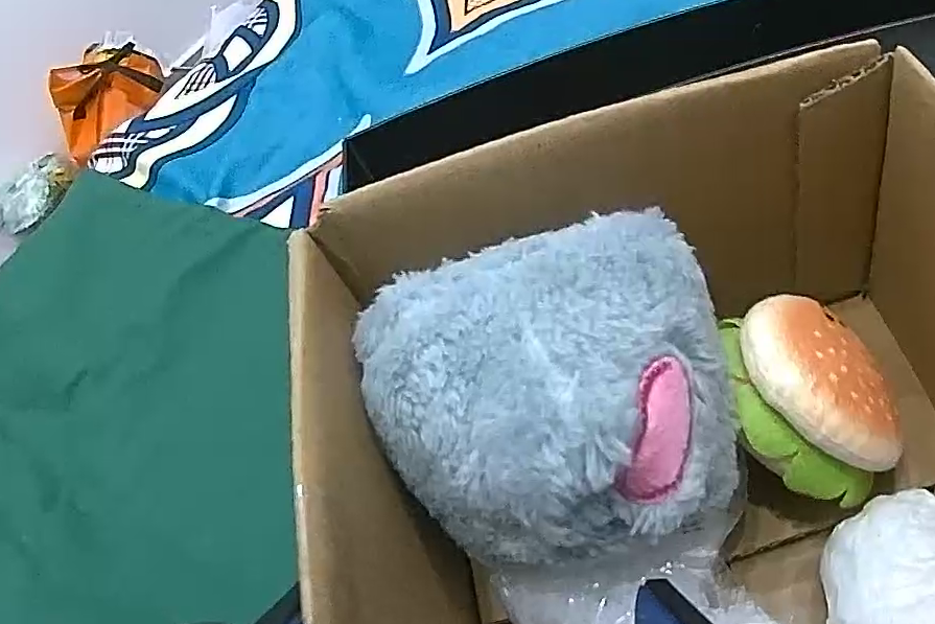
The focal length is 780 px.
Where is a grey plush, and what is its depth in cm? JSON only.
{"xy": [505, 360], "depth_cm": 13.8}
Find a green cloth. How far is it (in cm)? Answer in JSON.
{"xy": [80, 468], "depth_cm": 31.1}
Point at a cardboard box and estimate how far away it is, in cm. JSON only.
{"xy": [836, 176], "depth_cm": 18.0}
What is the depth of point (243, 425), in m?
0.291
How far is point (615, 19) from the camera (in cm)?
34.5
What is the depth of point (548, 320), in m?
0.138
